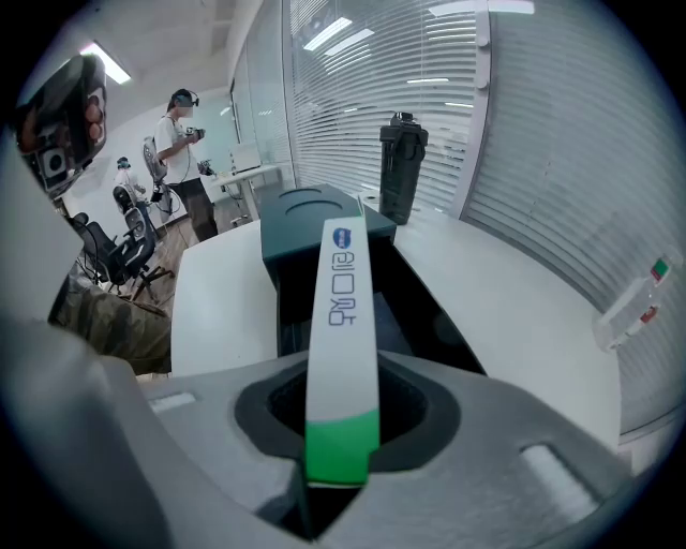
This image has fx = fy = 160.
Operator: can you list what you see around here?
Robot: there's a white table, a dark green container, a slim white and green box, a tall black item, a clear bottle, office chairs, window blinds and some people.
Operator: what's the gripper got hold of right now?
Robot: it's holding a long, slim white box with a green end.
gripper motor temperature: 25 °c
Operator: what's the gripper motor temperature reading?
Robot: 25 °c
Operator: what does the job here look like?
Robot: moving a slim box into or out of a container
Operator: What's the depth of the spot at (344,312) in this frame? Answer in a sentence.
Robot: From the viewpoint of this photo, the spot at (344,312) is 3.7 in away.
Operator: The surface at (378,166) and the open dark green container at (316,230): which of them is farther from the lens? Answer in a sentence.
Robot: Depth comparison of the surface at (378,166) and the open dark green container at (316,230): the farther is the surface at (378,166).
